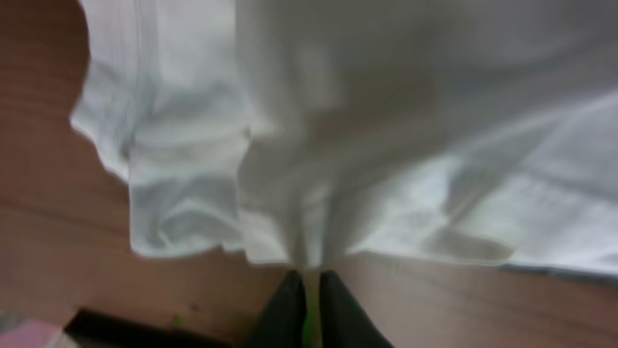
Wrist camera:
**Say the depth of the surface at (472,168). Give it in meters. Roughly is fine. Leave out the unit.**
0.10

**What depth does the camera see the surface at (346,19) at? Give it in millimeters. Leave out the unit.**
86

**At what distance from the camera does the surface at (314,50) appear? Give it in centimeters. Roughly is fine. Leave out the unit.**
9

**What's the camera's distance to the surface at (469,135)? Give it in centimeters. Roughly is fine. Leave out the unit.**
9

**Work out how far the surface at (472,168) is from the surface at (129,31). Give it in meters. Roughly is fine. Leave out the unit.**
0.12

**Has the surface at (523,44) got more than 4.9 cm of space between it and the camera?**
yes

